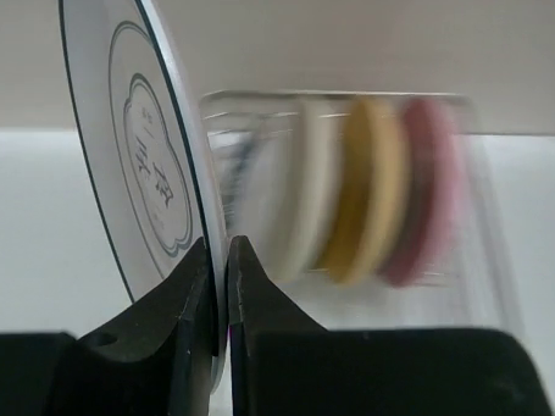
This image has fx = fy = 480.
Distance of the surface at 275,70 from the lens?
The camera is 575 millimetres from the surface at 275,70.
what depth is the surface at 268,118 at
Its depth is about 646 millimetres.
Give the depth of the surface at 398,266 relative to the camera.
It's roughly 460 millimetres from the lens.
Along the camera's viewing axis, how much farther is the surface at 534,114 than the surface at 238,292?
The surface at 534,114 sits 545 millimetres further back.
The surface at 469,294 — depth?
About 566 millimetres from the camera.
